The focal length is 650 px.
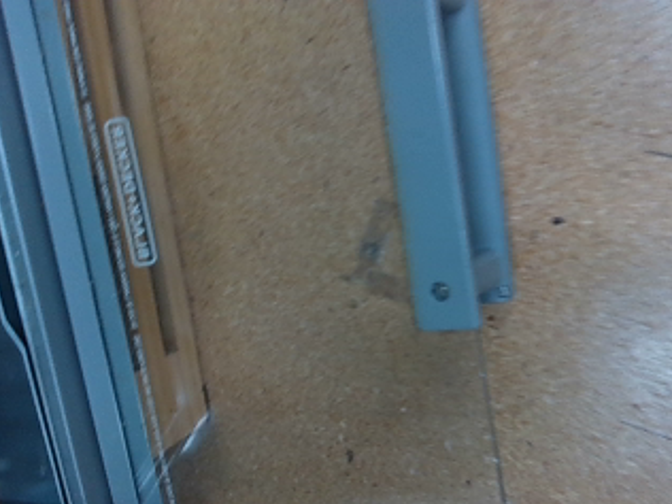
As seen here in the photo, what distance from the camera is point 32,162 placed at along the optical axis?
27.6 cm

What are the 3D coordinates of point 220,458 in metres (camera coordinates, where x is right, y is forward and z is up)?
(-0.063, 0.357, -0.113)

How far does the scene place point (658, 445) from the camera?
25.9 centimetres

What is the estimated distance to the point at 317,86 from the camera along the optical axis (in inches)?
11.52

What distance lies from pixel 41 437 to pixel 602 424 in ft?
0.772

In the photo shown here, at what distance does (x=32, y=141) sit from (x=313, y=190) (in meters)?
0.120

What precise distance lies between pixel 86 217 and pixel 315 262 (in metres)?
0.103

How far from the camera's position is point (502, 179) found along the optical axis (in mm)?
265

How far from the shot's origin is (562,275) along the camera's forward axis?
262 mm

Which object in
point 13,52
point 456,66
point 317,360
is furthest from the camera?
point 317,360

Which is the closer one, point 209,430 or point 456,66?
point 456,66

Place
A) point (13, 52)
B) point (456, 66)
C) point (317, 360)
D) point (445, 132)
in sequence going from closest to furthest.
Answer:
1. point (445, 132)
2. point (456, 66)
3. point (13, 52)
4. point (317, 360)

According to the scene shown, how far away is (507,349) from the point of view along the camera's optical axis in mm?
278

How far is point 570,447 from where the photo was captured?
0.274 metres

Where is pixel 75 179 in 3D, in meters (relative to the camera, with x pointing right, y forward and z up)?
(-0.109, 0.275, 0.030)

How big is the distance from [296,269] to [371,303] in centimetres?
4.1

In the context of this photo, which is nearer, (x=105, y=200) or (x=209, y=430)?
(x=105, y=200)

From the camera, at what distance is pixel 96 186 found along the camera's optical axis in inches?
10.79

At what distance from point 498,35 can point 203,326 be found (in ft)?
0.671

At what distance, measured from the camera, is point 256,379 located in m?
0.338

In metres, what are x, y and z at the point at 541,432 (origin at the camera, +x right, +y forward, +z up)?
(0.088, 0.278, -0.077)

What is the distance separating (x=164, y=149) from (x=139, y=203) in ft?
0.235
